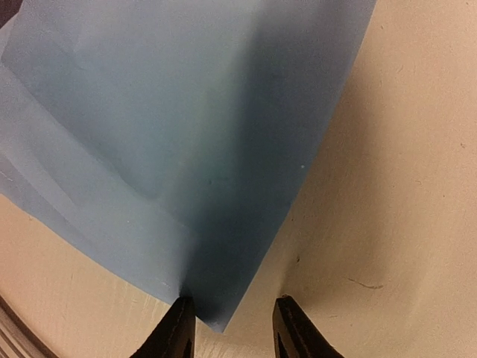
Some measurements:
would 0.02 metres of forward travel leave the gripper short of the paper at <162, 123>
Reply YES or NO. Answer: YES
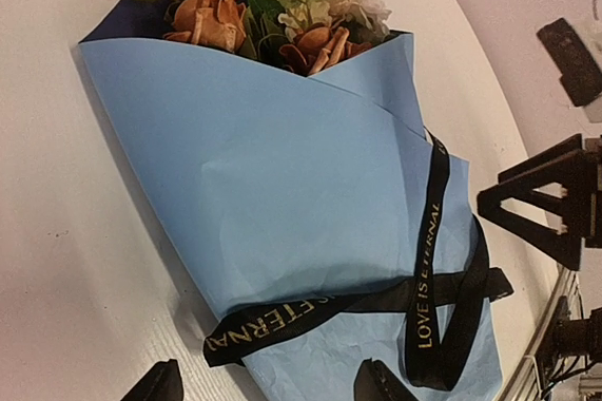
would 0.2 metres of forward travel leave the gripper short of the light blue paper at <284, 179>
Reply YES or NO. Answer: NO
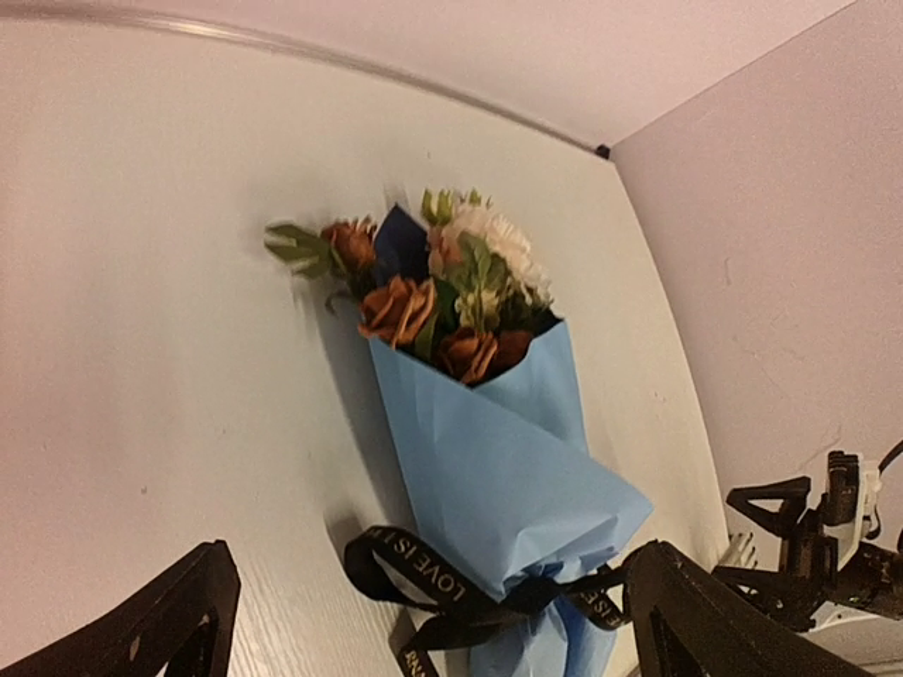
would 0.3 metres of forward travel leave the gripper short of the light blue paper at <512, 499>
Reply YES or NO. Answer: NO
